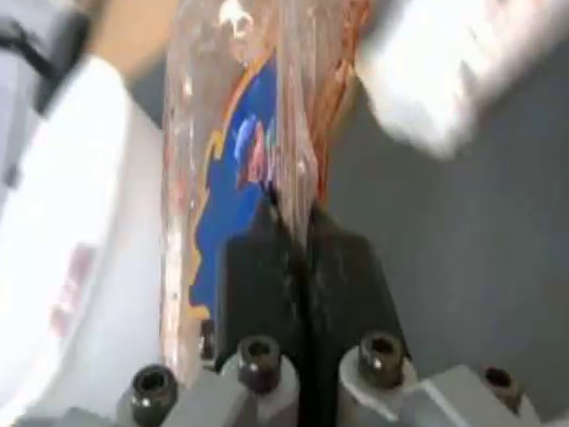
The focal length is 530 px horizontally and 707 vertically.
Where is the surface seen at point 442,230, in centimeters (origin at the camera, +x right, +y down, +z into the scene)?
(8.8, 0.7, 30.7)

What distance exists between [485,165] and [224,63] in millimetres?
193

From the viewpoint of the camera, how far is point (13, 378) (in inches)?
17.30

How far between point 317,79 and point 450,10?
0.832 feet

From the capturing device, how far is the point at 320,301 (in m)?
0.110

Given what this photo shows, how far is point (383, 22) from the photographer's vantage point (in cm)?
39.6

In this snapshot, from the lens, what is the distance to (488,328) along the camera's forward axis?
10.66 inches

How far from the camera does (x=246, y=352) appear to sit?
0.309 ft

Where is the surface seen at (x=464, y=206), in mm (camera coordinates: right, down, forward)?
(99, -3, 303)

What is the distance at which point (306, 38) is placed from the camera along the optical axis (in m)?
0.132

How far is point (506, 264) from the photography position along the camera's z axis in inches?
10.83

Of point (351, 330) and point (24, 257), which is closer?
point (351, 330)

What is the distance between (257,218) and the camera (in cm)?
13.2

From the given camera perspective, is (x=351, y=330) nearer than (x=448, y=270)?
Yes

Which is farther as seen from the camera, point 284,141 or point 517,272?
point 517,272

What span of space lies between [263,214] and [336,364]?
1.64 inches

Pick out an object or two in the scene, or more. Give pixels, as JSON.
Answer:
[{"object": "tray", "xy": [134, 257]}]

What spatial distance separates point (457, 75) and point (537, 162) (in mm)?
63
